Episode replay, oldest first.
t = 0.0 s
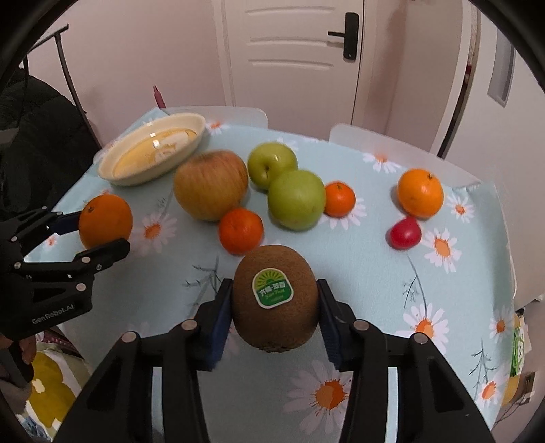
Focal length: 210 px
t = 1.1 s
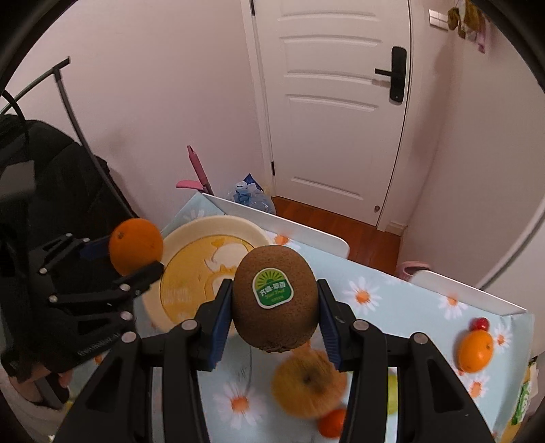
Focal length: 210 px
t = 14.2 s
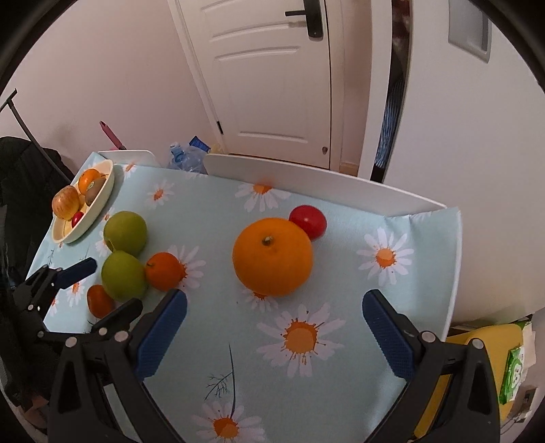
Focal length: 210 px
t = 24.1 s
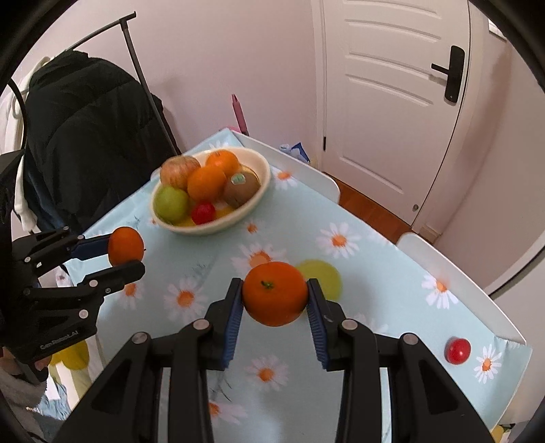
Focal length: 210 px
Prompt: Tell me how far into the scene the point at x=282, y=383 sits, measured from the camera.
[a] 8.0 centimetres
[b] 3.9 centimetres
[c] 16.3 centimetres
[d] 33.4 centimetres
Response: c

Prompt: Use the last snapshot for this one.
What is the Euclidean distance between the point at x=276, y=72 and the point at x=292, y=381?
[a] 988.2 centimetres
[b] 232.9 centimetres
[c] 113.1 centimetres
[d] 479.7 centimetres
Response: c

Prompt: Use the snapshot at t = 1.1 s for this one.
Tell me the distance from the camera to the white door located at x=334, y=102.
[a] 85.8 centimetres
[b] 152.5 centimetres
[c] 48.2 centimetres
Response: a

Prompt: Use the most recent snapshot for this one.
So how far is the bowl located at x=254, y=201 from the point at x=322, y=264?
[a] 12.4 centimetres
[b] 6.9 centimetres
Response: a

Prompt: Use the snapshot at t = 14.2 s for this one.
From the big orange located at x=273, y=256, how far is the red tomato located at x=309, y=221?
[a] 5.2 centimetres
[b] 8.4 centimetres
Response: a

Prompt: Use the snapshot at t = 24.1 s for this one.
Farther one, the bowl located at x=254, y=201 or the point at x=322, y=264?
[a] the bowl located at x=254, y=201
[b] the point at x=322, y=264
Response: a

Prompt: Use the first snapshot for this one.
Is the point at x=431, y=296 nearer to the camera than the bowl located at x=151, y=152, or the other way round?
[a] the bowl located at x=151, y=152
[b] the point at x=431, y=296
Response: b

